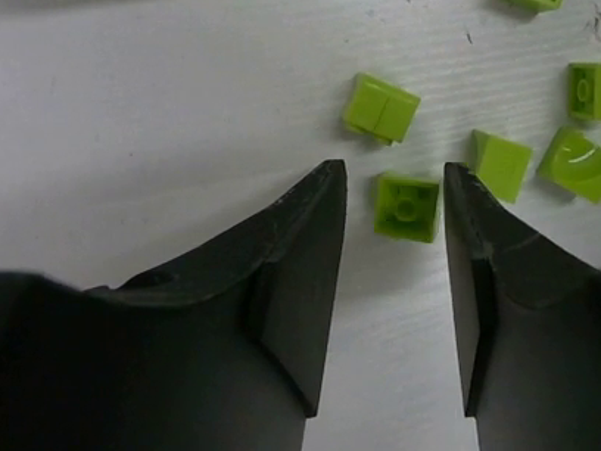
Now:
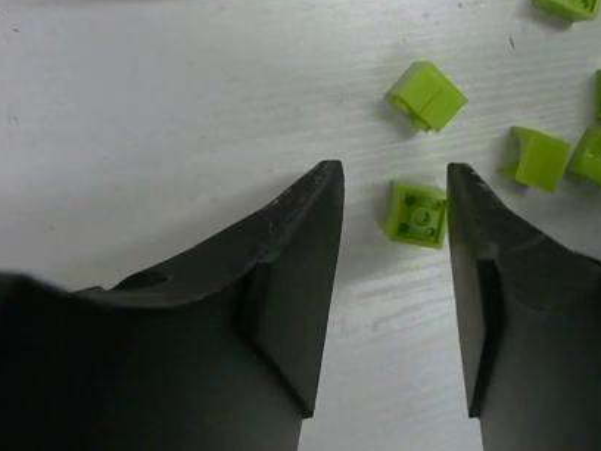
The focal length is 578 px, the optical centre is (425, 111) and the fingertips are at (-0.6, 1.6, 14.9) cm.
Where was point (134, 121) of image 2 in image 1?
[58, 141]
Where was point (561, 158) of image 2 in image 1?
[524, 165]
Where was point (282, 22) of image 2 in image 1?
[209, 29]
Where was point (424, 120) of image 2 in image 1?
[375, 132]
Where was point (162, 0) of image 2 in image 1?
[76, 11]
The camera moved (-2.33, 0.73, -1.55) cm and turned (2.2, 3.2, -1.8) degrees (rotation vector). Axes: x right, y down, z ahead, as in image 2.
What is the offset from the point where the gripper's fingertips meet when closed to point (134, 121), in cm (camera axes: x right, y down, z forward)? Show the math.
Match in image 1: (58, 141)
Lens distortion: small
Without the rotation = (58, 141) rotated by (-2.2, -3.2, 1.8) degrees = (9, 152)
Disparity in x = 9 − 134 = -125 px
Pixels from centre = 9 − 425 = -416 px
Depth = (focal length × move right − pixels from centre × move ahead) / disparity = (578 × (-2.33) − (-416) × (-1.55)) / (-125) = (-1346.74 − 644.8) / (-125) = -1991.54 / (-125) = 15.9 cm
Right of the camera = (x − centre x) × depth / focal length = (134 − 425) × 15.9 / 578 = -8.0 cm
Down from the camera = (y − centre y) × depth / focal length = (121 − 111) × 15.9 / 578 = 0.3 cm
Offset = (right, down, depth) − fingertips = (-8.0, 0.3, 15.9) − (-0.6, 1.6, 14.9) = (-7.4, -1.3, 1.0) cm
If I closed now, would that point be between the fingertips? no
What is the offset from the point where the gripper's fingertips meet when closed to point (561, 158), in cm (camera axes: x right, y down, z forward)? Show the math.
Match in image 1: (524, 165)
Lens distortion: small
Without the rotation = (524, 165) rotated by (-2.2, -3.2, 1.8) degrees = (489, 190)
Disparity in x = 489 − 561 = -72 px
Pixels from centre = 489 − 425 = 64 px
Depth = (focal length × move right − pixels from centre × move ahead) / disparity = (578 × (-2.33) − 64 × (-1.55)) / (-72) = (-1346.74 − (-99.2)) / (-72) = -1247.54 / (-72) = 17.3 cm
Right of the camera = (x − centre x) × depth / focal length = (561 − 425) × 17.3 / 578 = 4.1 cm
Down from the camera = (y − centre y) × depth / focal length = (158 − 111) × 17.3 / 578 = 1.4 cm
Offset = (right, down, depth) − fingertips = (4.1, 1.4, 17.3) − (-0.6, 1.6, 14.9) = (4.7, -0.2, 2.4) cm
If I closed now, would that point be between the fingertips? no
